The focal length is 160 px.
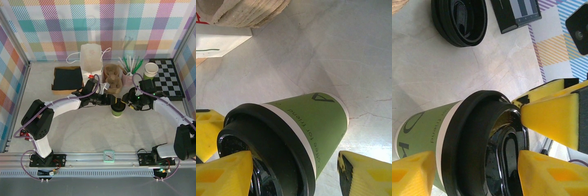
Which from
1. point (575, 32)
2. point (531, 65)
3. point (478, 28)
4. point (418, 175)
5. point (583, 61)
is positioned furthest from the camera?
point (583, 61)

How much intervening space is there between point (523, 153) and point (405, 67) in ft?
0.545

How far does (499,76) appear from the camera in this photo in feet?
1.131

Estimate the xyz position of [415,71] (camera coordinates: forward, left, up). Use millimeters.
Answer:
(192, 93, 33)

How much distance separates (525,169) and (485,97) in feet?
0.165

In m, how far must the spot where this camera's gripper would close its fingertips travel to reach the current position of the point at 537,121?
0.050

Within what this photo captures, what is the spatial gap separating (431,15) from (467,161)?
0.702 ft

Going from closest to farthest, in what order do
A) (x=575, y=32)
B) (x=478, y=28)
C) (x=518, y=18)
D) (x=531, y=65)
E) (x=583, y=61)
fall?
(x=575, y=32) → (x=478, y=28) → (x=518, y=18) → (x=531, y=65) → (x=583, y=61)

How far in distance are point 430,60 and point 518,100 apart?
130 mm

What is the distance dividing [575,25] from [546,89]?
0.066 metres

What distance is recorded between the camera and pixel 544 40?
1.851ft

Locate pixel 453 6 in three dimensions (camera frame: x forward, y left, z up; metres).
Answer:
(0.209, 0.049, 0.122)

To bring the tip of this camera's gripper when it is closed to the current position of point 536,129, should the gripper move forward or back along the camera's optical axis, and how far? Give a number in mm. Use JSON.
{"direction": "forward", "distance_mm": 22}

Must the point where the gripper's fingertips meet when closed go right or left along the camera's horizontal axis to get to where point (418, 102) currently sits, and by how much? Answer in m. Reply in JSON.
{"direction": "left", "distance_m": 0.081}

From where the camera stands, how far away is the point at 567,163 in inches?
2.96

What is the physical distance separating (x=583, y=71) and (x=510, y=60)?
299mm

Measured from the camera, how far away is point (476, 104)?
0.104 meters

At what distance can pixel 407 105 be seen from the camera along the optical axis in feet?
0.593

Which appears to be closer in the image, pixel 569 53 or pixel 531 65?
pixel 531 65

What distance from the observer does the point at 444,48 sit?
23.2 centimetres

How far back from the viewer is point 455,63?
0.248 metres

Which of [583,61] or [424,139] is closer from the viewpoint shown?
[424,139]

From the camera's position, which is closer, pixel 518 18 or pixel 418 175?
pixel 418 175

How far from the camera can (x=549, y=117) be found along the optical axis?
107mm

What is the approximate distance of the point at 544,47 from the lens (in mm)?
575

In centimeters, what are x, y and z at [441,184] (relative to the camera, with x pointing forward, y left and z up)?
(9.8, 3.1, -5.5)

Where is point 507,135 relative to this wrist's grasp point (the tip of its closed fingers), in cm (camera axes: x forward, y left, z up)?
(1.9, -1.9, 1.0)
